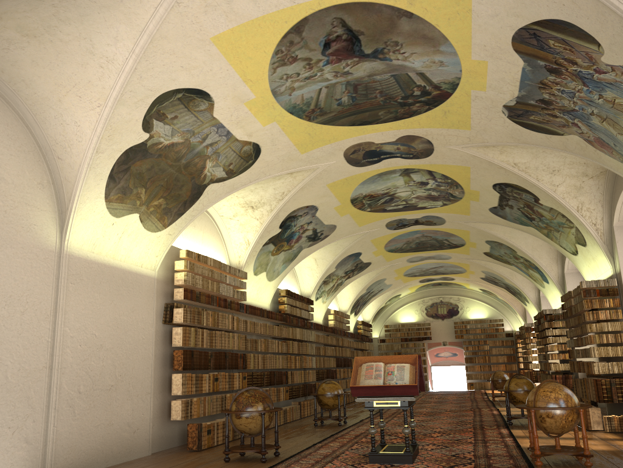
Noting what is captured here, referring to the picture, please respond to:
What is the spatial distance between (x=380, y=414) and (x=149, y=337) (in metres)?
5.53

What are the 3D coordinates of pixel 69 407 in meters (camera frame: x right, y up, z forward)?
(-4.41, -2.96, 9.84)

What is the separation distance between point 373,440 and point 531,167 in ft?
27.7

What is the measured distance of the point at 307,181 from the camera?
1567 cm

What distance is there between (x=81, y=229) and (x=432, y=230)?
16.2 m

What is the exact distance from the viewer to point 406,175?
16.6 meters

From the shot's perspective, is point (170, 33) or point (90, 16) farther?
point (170, 33)

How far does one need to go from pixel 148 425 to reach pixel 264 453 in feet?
10.4

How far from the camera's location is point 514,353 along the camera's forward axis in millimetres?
38198

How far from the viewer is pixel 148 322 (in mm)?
12542

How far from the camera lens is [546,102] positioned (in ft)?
34.2

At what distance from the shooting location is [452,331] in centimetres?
3965

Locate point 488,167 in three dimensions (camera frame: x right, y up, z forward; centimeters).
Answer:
(491, 213, 1494)

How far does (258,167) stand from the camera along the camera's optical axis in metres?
13.7

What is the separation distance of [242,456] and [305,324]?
1158 cm

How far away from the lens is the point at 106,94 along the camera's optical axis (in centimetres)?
918

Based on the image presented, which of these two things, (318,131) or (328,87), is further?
(318,131)

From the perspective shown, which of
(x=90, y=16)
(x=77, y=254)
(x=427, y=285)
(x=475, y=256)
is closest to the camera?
(x=90, y=16)

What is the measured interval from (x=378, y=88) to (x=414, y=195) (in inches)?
305

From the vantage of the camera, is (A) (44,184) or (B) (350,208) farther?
(B) (350,208)

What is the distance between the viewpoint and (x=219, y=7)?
27.7ft

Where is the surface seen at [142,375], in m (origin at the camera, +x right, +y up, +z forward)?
(-3.81, -2.92, 12.12)

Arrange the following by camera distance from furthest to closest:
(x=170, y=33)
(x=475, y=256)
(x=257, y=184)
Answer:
(x=475, y=256) → (x=257, y=184) → (x=170, y=33)
